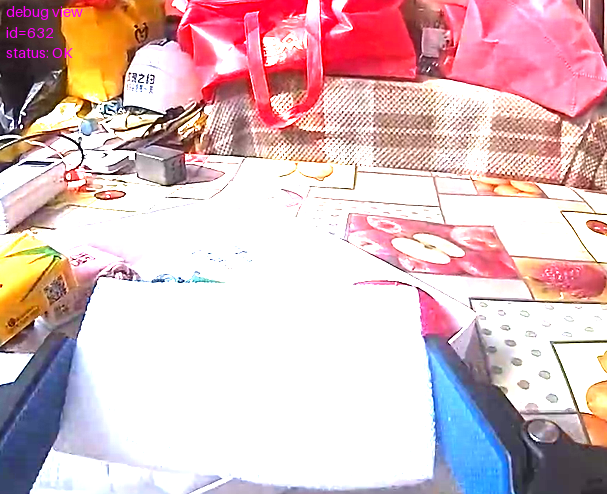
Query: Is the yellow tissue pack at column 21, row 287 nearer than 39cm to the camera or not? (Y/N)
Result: Y
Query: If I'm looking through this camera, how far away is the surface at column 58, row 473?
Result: It's roughly 16.5cm from the lens.
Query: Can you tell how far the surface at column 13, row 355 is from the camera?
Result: 20.0cm.
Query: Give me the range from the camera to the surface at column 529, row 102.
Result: Maybe 61.9cm.
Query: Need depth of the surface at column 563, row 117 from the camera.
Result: About 60.2cm.
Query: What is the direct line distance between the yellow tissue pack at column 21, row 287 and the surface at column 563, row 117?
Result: ~71.6cm
